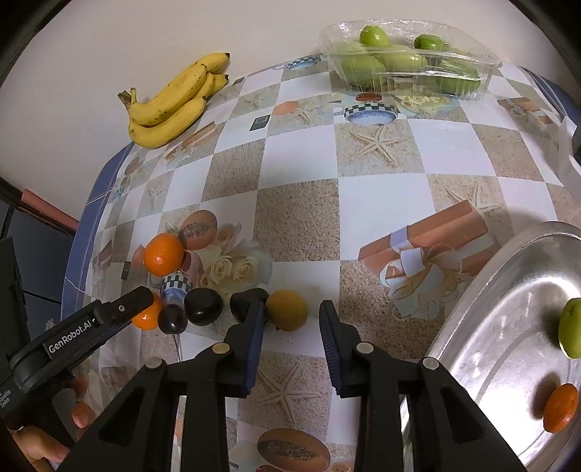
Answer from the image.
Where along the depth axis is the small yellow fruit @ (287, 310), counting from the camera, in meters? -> 0.121 meters
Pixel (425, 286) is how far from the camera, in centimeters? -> 11.4 centimeters
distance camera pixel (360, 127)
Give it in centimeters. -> 16.3 centimeters
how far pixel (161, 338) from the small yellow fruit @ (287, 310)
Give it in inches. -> 5.6 inches
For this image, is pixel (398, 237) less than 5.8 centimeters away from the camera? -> no
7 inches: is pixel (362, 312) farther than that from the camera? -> no
